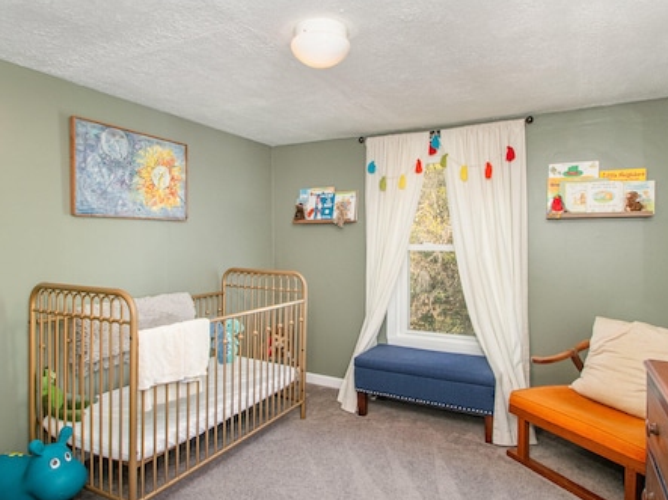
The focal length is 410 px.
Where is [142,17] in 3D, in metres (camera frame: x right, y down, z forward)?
(-0.78, -0.95, 1.67)

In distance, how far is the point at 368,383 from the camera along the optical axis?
10.1ft

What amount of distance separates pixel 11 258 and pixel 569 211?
334 cm

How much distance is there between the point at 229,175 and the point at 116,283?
128 cm

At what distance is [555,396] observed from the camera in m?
2.39

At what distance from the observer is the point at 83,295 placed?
6.68ft

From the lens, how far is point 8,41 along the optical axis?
191 centimetres

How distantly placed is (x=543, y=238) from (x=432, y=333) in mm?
1174

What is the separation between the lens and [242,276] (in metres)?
3.57

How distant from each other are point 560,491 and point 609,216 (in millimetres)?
1687

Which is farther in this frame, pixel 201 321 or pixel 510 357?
pixel 510 357

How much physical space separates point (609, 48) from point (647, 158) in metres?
1.07

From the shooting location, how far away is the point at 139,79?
233 cm

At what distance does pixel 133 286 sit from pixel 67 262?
1.48ft

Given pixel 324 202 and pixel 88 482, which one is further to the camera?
pixel 324 202

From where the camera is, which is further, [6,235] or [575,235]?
[575,235]

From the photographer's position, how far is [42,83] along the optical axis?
227 cm

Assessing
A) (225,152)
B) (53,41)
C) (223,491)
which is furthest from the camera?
(225,152)

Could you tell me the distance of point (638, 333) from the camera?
90.3 inches

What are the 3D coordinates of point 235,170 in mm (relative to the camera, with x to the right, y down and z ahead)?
(-842, -692, 3570)

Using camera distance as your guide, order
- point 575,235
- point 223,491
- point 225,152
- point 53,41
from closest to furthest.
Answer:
1. point 53,41
2. point 223,491
3. point 575,235
4. point 225,152

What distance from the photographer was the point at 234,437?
2729 millimetres

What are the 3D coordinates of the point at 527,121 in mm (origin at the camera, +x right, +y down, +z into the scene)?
(1384, -926, 2851)
